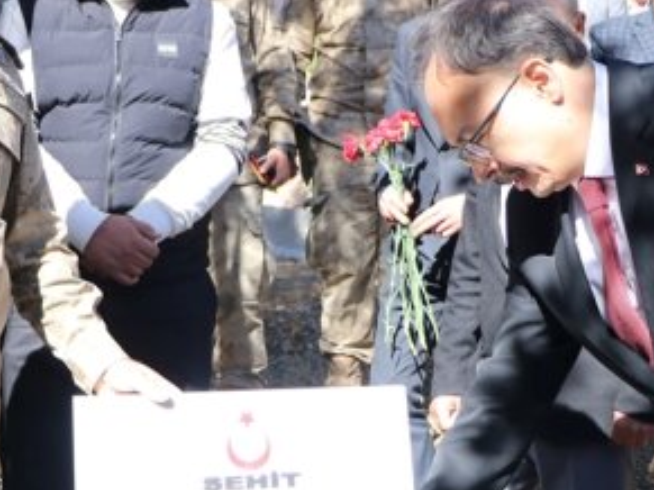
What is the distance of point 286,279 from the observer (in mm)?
12101

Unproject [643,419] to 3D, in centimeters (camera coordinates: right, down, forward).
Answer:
(84, 46, 422)

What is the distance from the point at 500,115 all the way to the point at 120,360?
1229 millimetres

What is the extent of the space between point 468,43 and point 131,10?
6.93 feet

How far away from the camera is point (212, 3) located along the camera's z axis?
4731 mm

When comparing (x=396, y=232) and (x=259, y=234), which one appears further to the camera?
(x=259, y=234)

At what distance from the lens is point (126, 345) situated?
4551 millimetres

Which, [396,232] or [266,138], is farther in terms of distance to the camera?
[266,138]

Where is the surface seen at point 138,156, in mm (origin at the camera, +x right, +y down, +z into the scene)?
(-535, -251, 4537)

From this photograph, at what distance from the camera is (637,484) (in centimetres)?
734

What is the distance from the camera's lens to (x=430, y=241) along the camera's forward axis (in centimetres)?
505

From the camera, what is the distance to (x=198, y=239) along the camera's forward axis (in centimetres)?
472

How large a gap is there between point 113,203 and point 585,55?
7.06ft

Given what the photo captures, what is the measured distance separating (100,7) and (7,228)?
3.86ft

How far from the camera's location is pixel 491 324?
4.51m

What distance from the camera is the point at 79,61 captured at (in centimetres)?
451

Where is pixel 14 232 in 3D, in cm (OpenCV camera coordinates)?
(-69, -3, 354)

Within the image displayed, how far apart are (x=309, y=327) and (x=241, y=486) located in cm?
652

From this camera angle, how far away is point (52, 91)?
14.9 feet

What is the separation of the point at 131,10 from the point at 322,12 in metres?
2.21

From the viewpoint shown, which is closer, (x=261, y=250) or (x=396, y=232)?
(x=396, y=232)
